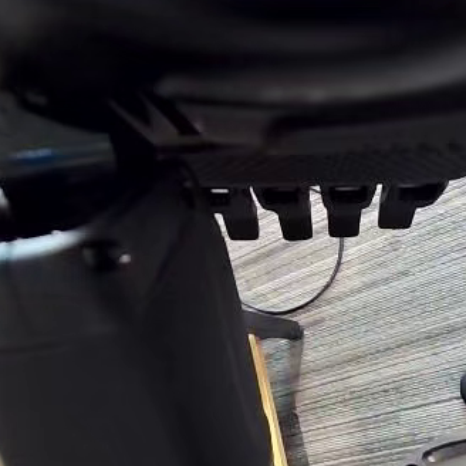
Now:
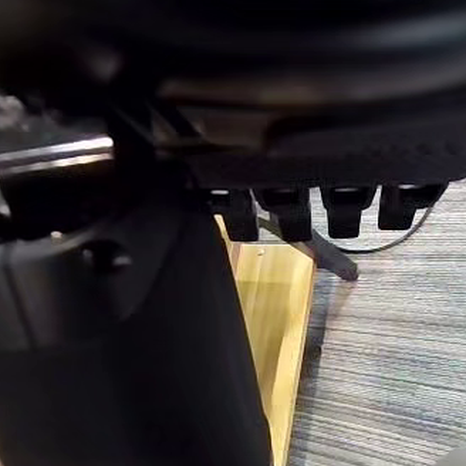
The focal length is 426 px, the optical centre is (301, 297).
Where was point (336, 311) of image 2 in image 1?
[296, 372]
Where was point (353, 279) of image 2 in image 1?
[299, 336]
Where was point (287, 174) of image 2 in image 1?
on the gripper
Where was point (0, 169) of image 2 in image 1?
on the gripper
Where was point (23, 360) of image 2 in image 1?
on the gripper
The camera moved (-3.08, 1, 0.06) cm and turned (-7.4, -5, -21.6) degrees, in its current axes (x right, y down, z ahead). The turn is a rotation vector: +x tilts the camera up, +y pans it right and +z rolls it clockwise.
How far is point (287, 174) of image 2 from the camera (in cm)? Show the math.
Match in image 1: it moves with the camera, so can't triangulate
Depth ≈ 6.4 cm
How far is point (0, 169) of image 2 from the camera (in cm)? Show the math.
Match in image 1: it moves with the camera, so can't triangulate
Depth ≈ 5.1 cm
